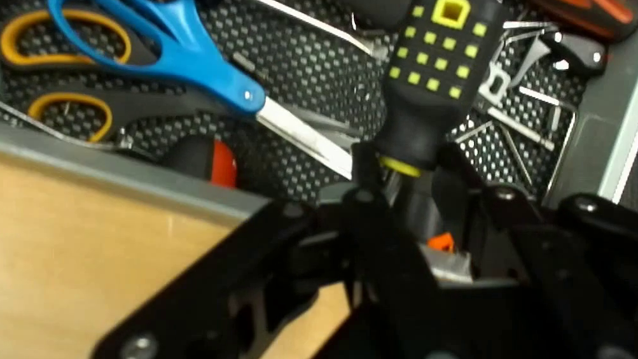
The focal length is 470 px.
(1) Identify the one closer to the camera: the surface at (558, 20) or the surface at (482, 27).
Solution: surface at (482, 27)
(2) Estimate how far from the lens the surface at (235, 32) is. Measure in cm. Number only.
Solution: 27.1
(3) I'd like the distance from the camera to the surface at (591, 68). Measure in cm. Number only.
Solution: 27.6
